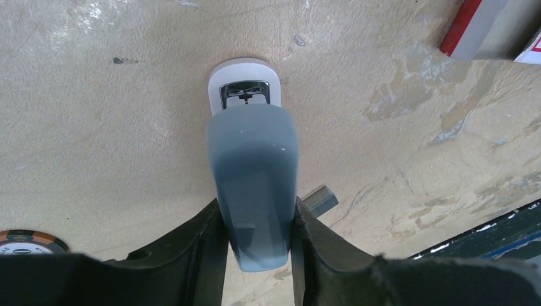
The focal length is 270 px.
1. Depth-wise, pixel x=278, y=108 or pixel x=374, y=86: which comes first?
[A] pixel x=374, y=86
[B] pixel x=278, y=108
[B] pixel x=278, y=108
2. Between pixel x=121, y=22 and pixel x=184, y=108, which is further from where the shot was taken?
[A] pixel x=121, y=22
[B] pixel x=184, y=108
[B] pixel x=184, y=108
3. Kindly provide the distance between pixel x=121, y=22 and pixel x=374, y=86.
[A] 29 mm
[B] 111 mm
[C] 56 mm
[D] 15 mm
[B] 111 mm
